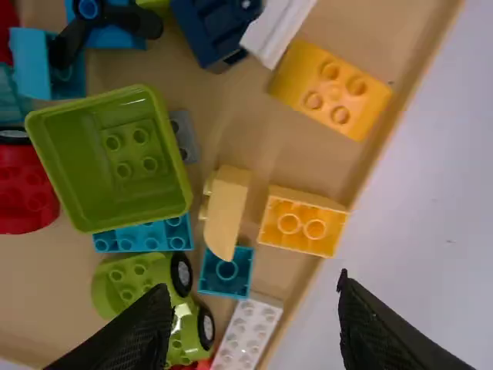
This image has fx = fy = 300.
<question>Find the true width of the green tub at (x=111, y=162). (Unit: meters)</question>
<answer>0.065 meters.</answer>
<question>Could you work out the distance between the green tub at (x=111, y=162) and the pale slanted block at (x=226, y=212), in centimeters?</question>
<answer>7.0 centimeters.</answer>
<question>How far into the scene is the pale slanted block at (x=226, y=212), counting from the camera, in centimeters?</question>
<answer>16.5 centimeters.</answer>
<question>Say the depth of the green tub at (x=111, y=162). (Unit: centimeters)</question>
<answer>16.6 centimeters.</answer>
